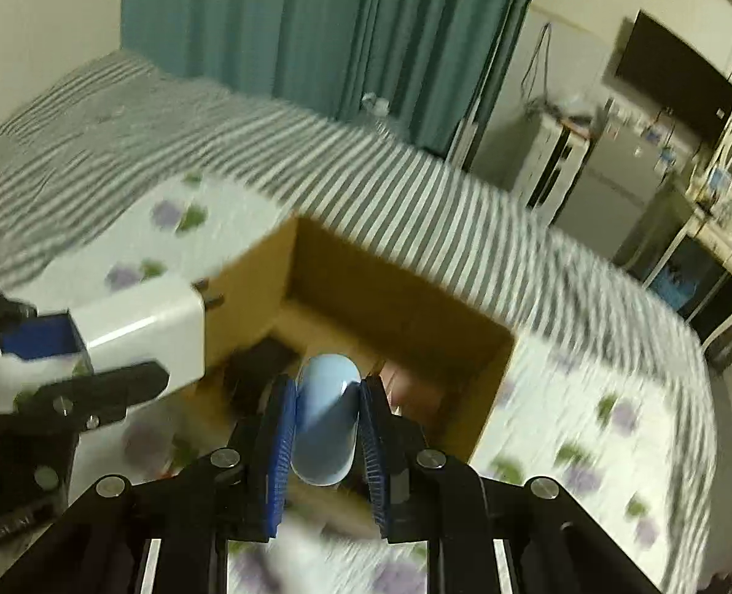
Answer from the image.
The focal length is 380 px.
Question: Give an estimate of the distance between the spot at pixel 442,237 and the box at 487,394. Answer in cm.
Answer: 26.3 cm

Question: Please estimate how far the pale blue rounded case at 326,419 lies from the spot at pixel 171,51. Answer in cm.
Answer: 133.5 cm

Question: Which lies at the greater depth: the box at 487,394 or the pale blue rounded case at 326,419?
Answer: The box

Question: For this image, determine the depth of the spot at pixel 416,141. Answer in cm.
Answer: 224.4 cm

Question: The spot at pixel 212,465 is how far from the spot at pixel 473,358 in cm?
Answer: 28.9 cm

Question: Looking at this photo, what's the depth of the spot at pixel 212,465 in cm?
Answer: 7.4 cm

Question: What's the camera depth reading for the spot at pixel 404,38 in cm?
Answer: 185.8 cm

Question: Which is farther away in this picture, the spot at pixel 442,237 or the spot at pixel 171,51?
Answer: The spot at pixel 171,51

